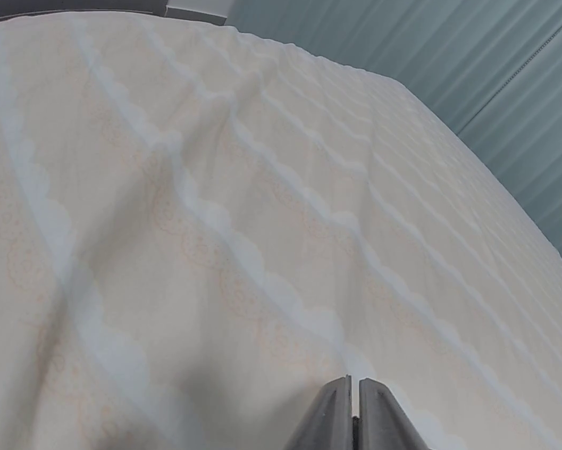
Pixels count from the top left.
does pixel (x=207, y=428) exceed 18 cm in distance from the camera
No.
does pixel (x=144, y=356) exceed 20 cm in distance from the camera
No.
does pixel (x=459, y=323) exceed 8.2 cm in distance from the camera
Yes.
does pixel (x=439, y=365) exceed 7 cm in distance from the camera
Yes.
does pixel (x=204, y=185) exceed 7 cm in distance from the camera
Yes.
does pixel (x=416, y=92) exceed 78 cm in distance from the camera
Yes.
